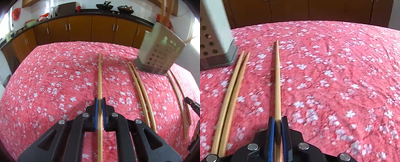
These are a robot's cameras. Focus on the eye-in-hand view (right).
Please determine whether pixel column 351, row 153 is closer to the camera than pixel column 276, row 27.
Yes
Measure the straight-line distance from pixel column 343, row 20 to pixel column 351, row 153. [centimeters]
152.9 centimetres
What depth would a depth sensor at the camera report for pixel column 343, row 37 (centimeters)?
25.3 centimetres
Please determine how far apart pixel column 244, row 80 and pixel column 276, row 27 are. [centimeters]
16.1 centimetres
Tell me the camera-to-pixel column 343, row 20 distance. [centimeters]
135.7 centimetres
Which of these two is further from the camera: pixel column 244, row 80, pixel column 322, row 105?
Pixel column 244, row 80
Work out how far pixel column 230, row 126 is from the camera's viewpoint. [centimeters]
12.0 centimetres
